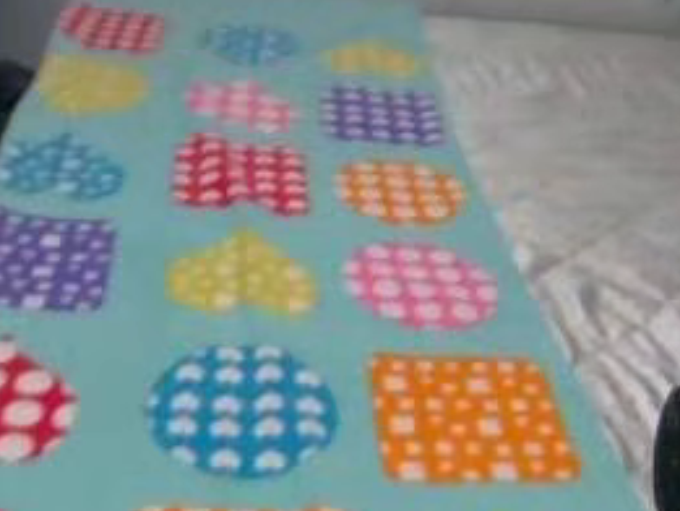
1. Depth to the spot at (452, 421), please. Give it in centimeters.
It's 72.3 cm away.
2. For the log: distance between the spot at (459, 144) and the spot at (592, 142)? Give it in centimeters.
Around 15.5 cm.
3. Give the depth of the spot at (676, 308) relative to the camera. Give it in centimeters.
Close to 88.7 cm.
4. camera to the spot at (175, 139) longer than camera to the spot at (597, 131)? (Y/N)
N
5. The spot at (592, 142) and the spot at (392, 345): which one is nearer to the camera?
The spot at (392, 345) is nearer the lens.
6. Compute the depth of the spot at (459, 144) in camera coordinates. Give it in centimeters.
Its depth is about 110.2 cm.
